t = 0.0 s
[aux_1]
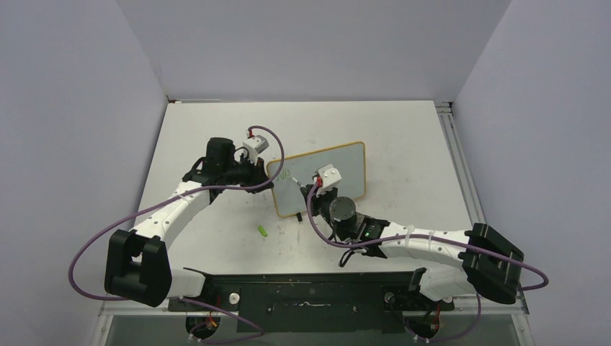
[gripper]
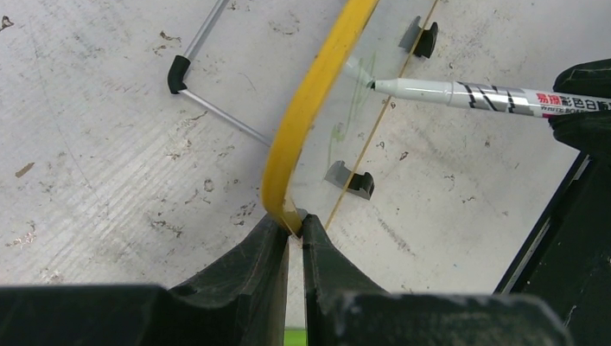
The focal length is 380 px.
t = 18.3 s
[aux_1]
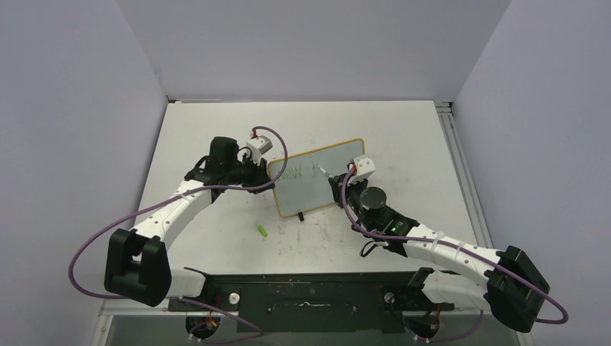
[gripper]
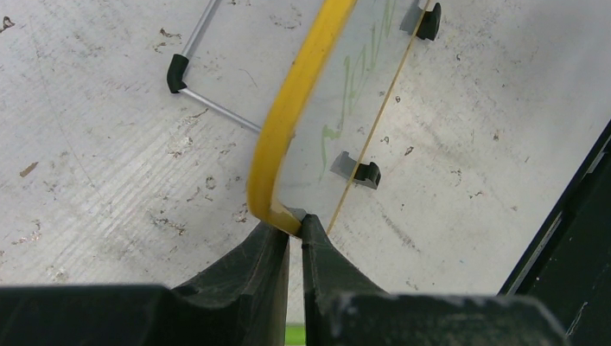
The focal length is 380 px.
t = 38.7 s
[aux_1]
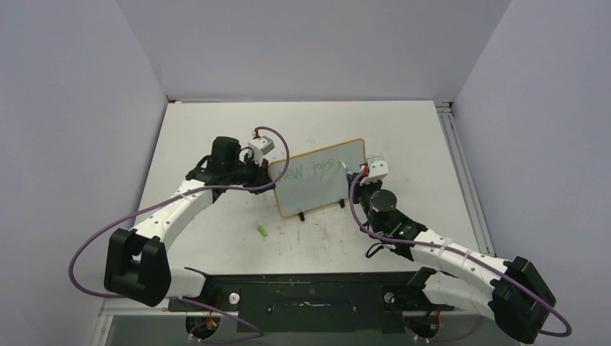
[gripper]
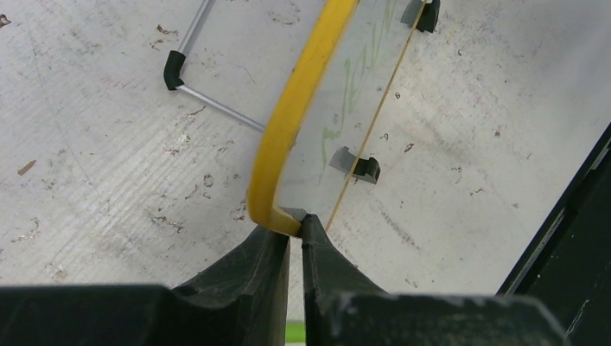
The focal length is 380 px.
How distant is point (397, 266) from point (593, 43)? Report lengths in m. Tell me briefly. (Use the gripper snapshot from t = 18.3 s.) Approximately 0.327 metres.
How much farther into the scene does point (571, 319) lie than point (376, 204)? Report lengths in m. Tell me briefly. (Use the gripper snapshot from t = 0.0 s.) Roughly 0.063 metres.
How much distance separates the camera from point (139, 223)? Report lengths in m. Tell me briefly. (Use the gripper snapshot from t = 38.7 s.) I'd say 0.254 metres.
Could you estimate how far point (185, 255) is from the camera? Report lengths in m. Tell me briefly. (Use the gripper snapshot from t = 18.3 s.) Roughly 0.259 metres from the viewpoint.
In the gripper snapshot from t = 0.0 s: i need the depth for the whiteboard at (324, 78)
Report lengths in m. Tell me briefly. The camera is 0.078 metres from the whiteboard at (324, 78).
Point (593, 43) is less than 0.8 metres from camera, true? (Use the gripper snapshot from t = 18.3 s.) Yep
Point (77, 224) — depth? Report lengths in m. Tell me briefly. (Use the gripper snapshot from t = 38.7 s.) That's 0.243 metres.
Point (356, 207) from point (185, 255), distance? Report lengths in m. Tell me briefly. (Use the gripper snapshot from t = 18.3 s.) 0.134 metres or so.
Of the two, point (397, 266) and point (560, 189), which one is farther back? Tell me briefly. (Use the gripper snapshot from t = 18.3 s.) The more distant is point (560, 189).
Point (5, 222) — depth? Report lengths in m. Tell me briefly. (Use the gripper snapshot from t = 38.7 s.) 0.232 metres or so.
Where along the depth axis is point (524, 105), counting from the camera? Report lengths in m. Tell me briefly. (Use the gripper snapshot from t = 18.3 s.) I'd estimate 0.359 metres.
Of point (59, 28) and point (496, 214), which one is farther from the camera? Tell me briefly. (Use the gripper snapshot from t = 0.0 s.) Point (496, 214).
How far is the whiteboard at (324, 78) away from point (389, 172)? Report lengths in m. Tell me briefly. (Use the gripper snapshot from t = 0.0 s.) Straight line: 0.250 metres.
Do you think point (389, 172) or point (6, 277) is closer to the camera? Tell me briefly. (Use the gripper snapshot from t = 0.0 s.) Point (6, 277), I think.
